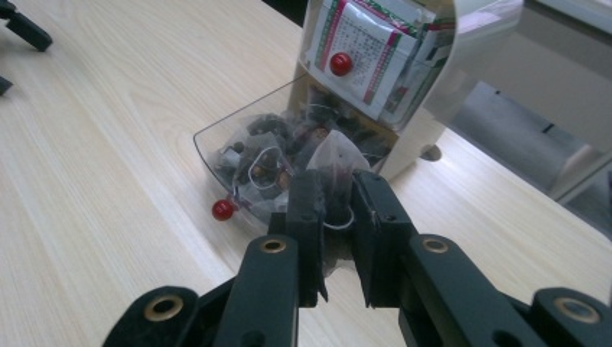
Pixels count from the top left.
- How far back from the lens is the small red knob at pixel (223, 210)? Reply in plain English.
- Around 24.9 cm.
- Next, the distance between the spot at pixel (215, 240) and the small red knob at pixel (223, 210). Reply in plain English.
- Around 3.7 cm, point to point.
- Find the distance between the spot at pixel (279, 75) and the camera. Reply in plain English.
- Roughly 46.8 cm.
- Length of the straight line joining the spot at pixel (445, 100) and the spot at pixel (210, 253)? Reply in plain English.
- ~23.9 cm
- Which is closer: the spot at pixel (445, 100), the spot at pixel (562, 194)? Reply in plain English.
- The spot at pixel (445, 100) is closer.
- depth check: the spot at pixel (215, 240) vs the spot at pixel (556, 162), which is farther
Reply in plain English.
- The spot at pixel (556, 162) sits farther back.
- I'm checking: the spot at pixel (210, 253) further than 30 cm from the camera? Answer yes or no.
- No.
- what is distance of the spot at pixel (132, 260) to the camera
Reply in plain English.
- 24.3 cm from the camera.
